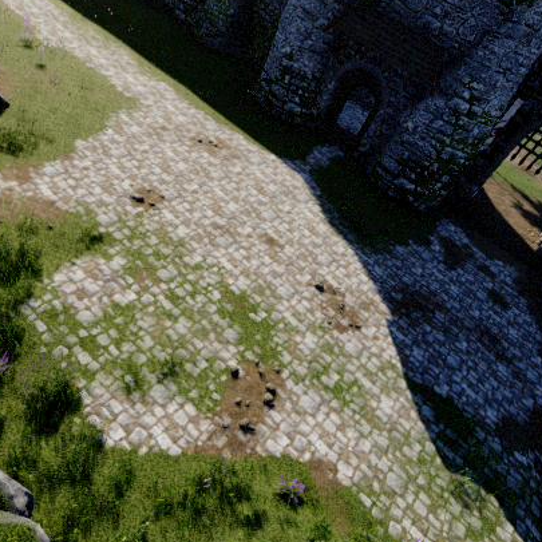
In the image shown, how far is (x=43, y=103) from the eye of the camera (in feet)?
53.8

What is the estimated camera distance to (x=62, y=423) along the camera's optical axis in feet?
28.7

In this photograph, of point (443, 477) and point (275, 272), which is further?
point (275, 272)

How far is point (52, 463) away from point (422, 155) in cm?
2000

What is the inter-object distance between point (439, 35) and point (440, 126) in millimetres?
3833

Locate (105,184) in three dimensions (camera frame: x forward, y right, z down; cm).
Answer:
(1446, -577, -299)

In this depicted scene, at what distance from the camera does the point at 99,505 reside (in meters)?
7.91

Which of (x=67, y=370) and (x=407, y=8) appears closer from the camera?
(x=67, y=370)

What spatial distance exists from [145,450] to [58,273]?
5.35m

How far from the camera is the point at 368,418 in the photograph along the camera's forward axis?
38.8 feet

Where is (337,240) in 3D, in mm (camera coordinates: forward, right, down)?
(17540, 2624, -1214)

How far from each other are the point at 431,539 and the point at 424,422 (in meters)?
3.15

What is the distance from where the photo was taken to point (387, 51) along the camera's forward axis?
20377 millimetres

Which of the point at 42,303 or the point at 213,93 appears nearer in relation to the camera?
the point at 42,303

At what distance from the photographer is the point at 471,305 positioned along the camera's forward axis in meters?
18.3

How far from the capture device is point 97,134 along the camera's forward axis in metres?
16.3

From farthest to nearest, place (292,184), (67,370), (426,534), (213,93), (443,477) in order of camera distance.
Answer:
(213,93) → (292,184) → (443,477) → (426,534) → (67,370)

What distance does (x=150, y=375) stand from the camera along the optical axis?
401 inches

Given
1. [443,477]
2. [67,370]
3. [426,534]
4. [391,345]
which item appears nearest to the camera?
[67,370]

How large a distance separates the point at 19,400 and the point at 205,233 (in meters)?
7.85

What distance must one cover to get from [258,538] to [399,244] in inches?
566

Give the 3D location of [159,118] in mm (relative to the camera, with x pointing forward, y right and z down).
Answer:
(18888, -4993, -6759)

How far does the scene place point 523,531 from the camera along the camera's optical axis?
11.3m
